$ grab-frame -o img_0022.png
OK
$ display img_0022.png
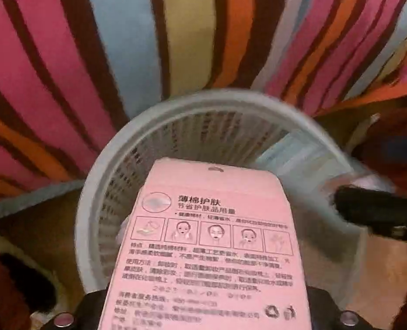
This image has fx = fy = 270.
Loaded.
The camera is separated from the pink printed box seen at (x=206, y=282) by 7.0 centimetres.
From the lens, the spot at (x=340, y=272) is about 21.9 centimetres away.
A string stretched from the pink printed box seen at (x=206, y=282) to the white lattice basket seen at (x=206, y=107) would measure 17.6 centimetres.
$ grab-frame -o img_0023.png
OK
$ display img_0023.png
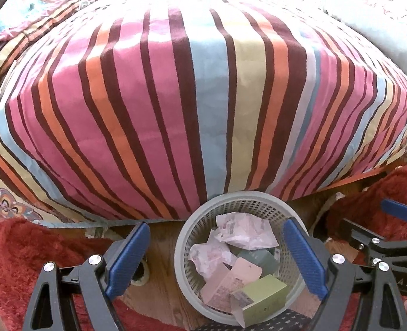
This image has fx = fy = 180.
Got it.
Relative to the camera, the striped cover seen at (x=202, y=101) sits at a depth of 16.6 centimetres.
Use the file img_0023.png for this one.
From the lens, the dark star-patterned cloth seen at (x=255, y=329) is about 20.4 centimetres away.
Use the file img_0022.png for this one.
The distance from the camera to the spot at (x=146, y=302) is 6.3 centimetres.
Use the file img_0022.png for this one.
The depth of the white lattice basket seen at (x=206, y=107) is 22.5 centimetres.
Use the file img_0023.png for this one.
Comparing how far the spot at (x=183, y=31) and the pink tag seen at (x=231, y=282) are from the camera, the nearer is the spot at (x=183, y=31).
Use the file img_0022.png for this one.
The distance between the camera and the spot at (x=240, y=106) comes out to 23.2 centimetres.
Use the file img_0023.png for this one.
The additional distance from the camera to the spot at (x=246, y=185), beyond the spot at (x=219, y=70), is 15.6 centimetres.
